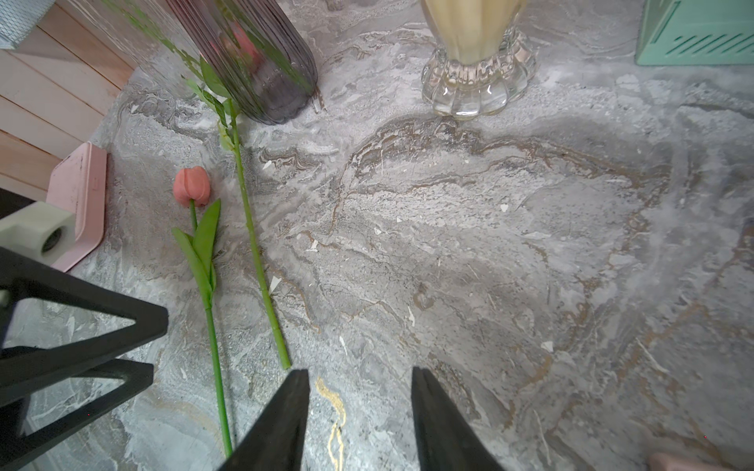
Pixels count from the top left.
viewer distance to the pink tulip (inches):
11.5
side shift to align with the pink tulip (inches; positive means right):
-7.5
